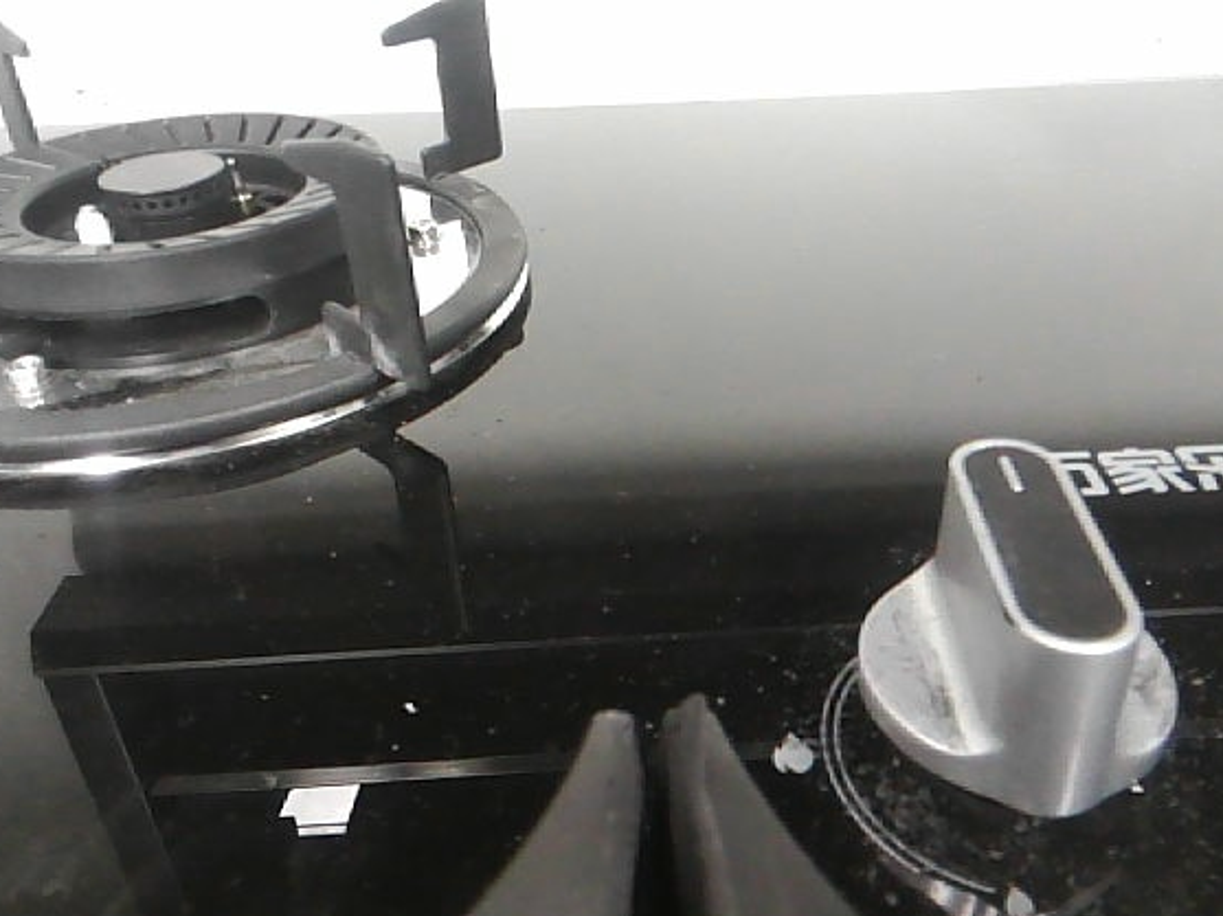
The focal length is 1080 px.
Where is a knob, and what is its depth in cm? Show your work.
Location: (1015, 675)
Edges: (937, 535), (1086, 809)
Size in the image = √((1086 − 937)² + (809 − 535)²) = 312 px
Real size ≈ 4.1 cm
Depth = focal length × real size / size in the image = 1080 × 4.1 / 312 = 14.2 cm
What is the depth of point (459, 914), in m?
0.15
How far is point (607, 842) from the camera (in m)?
0.08
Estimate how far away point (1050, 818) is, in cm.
15.6
